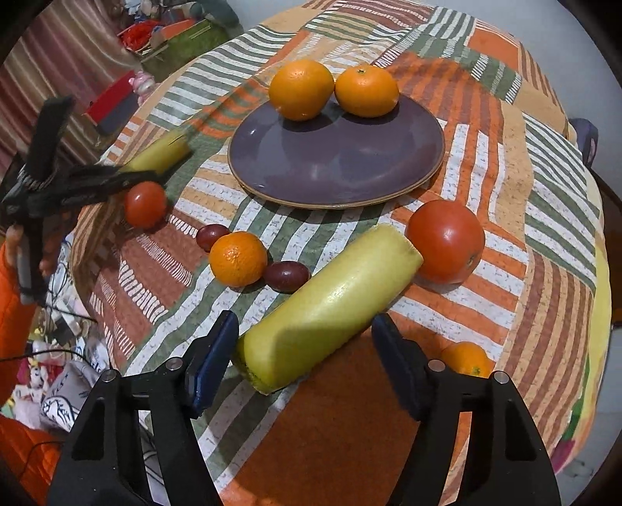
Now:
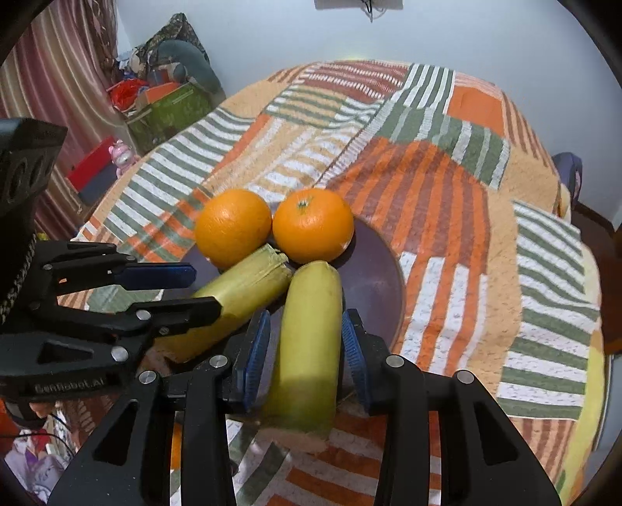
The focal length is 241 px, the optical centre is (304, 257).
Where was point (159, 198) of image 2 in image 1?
[208, 91]
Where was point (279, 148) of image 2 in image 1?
[321, 53]
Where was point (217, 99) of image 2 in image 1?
[235, 33]
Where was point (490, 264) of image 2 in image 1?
[504, 139]
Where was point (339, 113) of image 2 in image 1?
[372, 34]
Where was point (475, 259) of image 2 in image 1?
[493, 133]
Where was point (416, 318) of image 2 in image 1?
[453, 153]
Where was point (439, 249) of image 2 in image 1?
[464, 120]
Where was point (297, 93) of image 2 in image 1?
[333, 17]
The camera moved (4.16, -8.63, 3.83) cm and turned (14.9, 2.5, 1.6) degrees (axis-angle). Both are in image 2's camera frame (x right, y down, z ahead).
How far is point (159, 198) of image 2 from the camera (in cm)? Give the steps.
Same point in image 1: (208, 91)
Lens distortion: too large to triangulate
Estimated depth ≈ 30.0 cm
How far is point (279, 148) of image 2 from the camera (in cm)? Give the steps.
Same point in image 1: (321, 53)
Lens distortion: too large to triangulate
Estimated depth ≈ 31.7 cm
